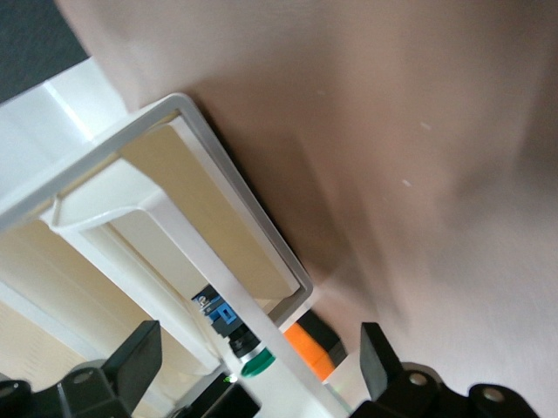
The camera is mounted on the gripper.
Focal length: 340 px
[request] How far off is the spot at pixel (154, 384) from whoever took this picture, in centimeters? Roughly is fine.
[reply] 39 centimeters
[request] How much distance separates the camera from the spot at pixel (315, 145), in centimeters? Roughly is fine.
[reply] 20 centimeters
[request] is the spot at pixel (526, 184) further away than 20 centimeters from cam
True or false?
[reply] false
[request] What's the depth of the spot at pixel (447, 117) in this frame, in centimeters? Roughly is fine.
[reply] 12 centimeters
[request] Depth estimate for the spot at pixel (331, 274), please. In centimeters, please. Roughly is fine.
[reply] 35 centimeters
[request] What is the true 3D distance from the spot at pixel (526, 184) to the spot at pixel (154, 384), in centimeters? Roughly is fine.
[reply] 42 centimeters
